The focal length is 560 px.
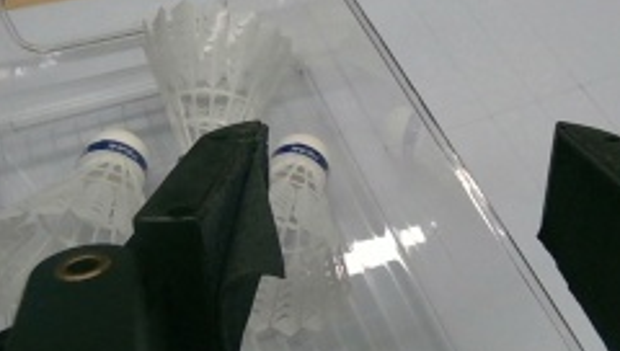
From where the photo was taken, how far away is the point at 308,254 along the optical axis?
20.7cm

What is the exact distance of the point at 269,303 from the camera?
222mm

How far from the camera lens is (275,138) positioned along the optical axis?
0.888 feet

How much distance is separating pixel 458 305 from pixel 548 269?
0.05 m

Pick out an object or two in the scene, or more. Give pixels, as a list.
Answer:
- shuttlecocks [290, 215]

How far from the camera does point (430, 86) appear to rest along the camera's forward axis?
0.968 feet

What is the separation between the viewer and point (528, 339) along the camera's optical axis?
0.22m

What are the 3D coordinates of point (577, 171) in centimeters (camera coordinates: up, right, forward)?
(0.1, 4.7, 9.4)

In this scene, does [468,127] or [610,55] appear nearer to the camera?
[468,127]

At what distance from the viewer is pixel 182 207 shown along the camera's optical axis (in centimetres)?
8.3

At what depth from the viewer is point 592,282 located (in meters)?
0.09

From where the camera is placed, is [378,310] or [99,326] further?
[378,310]

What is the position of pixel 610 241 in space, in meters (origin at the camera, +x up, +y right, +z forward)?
(-0.011, 0.048, 0.084)

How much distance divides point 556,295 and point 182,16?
19.4cm

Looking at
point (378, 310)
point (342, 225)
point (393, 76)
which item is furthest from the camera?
point (342, 225)

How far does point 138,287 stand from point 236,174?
0.03m

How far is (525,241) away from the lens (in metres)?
0.24

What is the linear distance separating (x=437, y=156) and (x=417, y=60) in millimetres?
139
